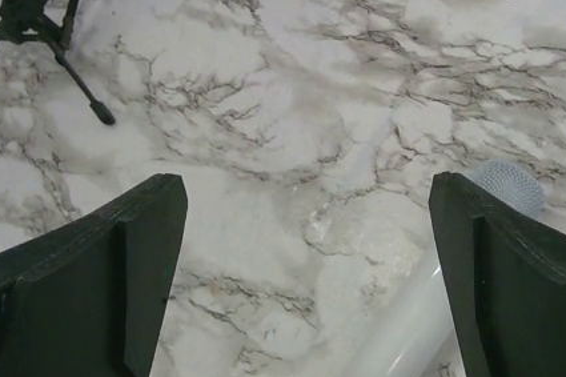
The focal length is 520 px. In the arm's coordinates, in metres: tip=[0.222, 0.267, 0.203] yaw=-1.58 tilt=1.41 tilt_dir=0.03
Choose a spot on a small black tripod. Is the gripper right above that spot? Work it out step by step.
Small black tripod: pixel (24, 23)
Spot straight below the gripper: (394, 301)
Offset right in the picture ~ -0.286 m
Offset up in the picture ~ 0.231 m
Picture right, in the arm's axes = (cos(yaw), sin(yaw)) = (cos(-1.58), sin(-1.58)) = (-0.009, -1.000)
Picture up, in the arm's axes = (-sin(yaw), cos(yaw)) = (1.000, -0.009)
Move = offset right * picture right + offset up * picture up = -0.286 * (-0.009, -1.000) + 0.231 * (1.000, -0.009) = (0.234, 0.284) m
New position = tip + move = (0.222, 0.267) + (0.234, 0.284) = (0.456, 0.551) m
Length of the move = sqrt(0.234**2 + 0.284**2) = 0.368 m
Lined up (within 0.02 m)? 0.368 >= 0.02, so no
